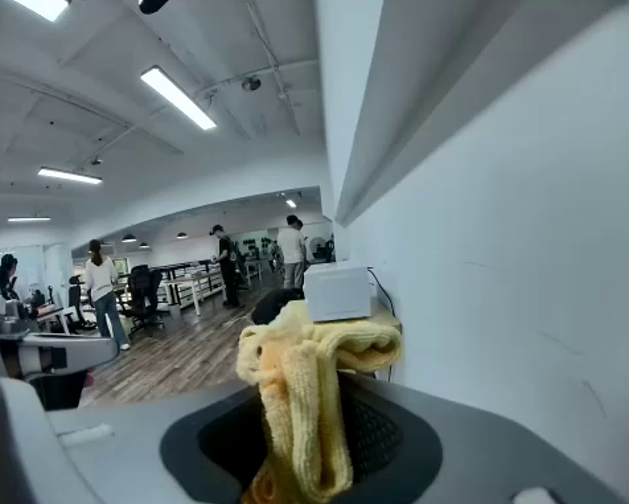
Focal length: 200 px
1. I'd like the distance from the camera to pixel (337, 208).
~2104 mm
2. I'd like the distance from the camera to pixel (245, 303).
~3966 mm
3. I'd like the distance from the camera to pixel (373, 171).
~1070 mm
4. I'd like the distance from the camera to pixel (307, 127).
~3155 mm
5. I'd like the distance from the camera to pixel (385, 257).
~1064 mm
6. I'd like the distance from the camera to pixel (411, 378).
~684 mm
